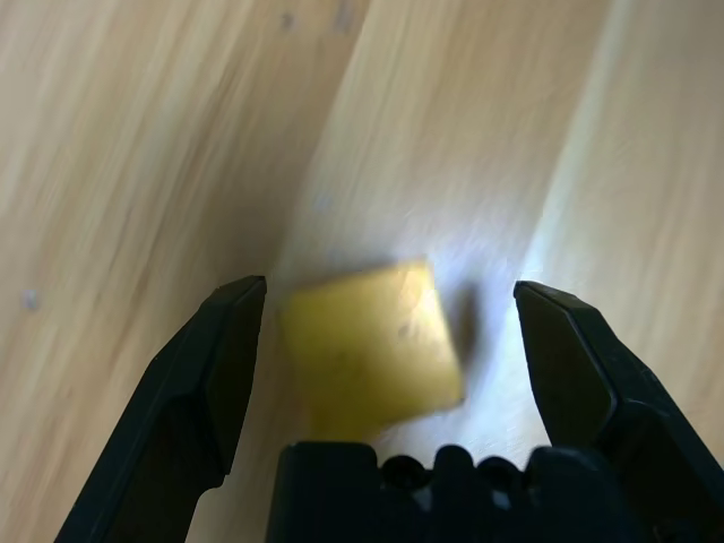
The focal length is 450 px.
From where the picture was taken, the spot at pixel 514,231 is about 15 cm away.
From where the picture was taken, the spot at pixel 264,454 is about 14 cm away.
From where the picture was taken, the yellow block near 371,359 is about 11 cm away.
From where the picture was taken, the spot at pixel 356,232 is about 15 cm away.
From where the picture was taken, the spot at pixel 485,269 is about 15 cm away.
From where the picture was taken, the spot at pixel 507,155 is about 15 cm away.
